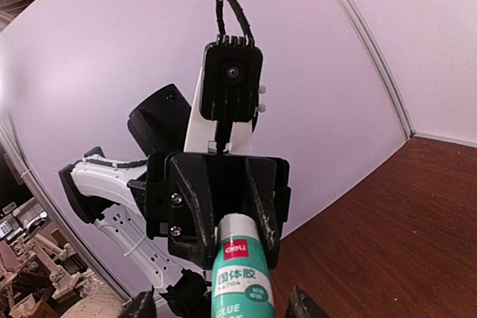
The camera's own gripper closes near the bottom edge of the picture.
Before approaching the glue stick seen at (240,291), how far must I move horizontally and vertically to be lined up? Right: 0.2 inches; up: 0.4 inches
